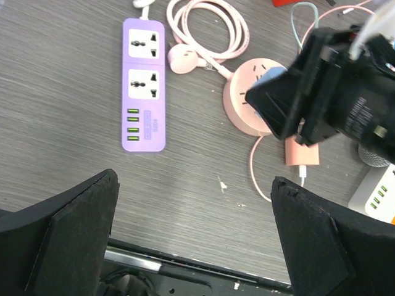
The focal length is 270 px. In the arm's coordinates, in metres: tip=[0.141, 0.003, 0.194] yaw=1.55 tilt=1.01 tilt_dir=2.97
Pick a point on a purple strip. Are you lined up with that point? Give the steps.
Purple strip: at (143, 92)
Going straight down, the gripper lands at: (160, 181)
Gap right in the picture ≈ -0.025 m
Gap up in the picture ≈ 0.101 m
Picture right, in the arm's axes = (cos(yaw), sin(yaw)) = (cos(1.55), sin(1.55)) = (0.021, 1.000)
Picture up, in the arm's axes = (-sin(yaw), cos(yaw)) = (-1.000, 0.021)
Move = gap right * picture right + gap up * picture up = -0.025 * (0.021, 1.000) + 0.101 * (-1.000, 0.021) = (-0.102, -0.023) m
New position = tip + move = (0.141, 0.003) + (-0.102, -0.023) = (0.039, -0.020) m
Distance to move = sqrt((-0.102)^2 + (-0.023)^2) = 0.105 m
Lined up (within 0.02 m)? 0.105 >= 0.02, so no
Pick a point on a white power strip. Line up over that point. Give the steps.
White power strip: at (383, 185)
Going straight down, the gripper lands at: (160, 181)
Gap right in the picture ≈ 0.316 m
Gap up in the picture ≈ -0.005 m
Picture right, in the arm's axes = (cos(yaw), sin(yaw)) = (cos(1.55), sin(1.55)) = (0.021, 1.000)
Picture up, in the arm's axes = (-sin(yaw), cos(yaw)) = (-1.000, 0.021)
Move = gap right * picture right + gap up * picture up = 0.316 * (0.021, 1.000) + (-0.005) * (-1.000, 0.021) = (0.012, 0.316) m
New position = tip + move = (0.141, 0.003) + (0.012, 0.316) = (0.153, 0.319) m
Distance to move = sqrt(0.012^2 + 0.316^2) = 0.316 m
Already lined up (within 0.02 m)? 0.316 >= 0.02, so no
